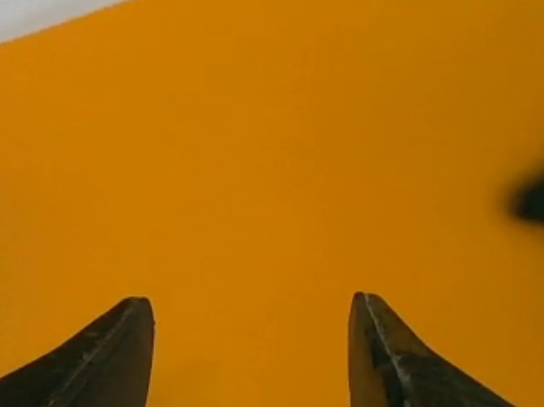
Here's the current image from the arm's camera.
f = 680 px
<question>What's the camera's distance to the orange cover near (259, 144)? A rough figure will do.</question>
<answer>Close to 26 centimetres.</answer>
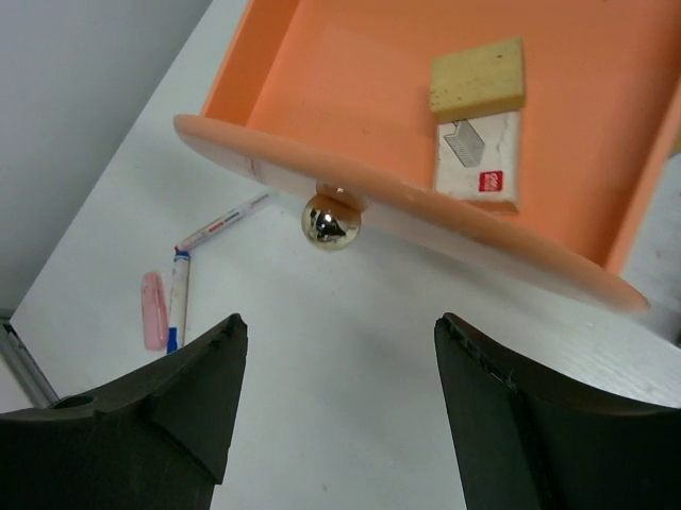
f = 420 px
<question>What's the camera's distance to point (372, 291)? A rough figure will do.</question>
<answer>Close to 36 centimetres.</answer>
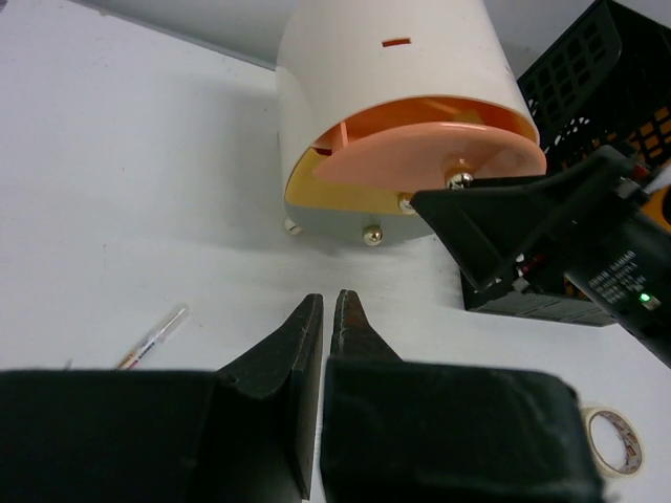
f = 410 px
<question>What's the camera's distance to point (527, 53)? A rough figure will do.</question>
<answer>Close to 60 centimetres.</answer>
